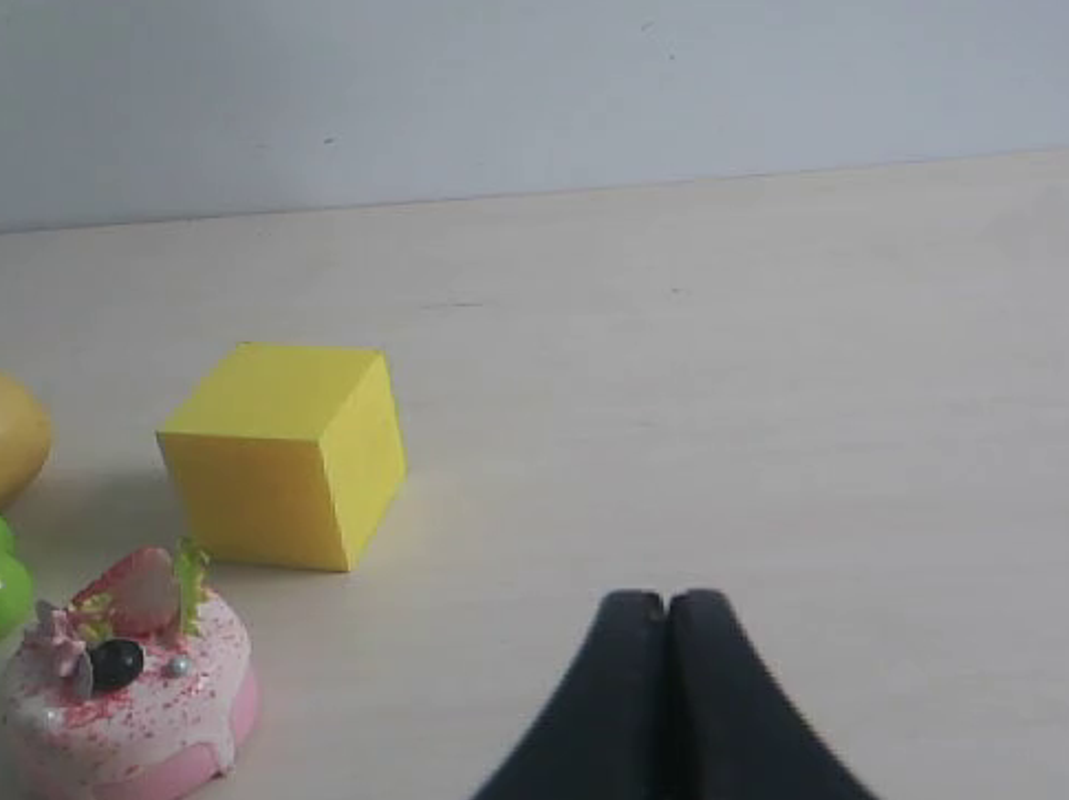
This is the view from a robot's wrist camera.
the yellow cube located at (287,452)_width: 8.8 centimeters
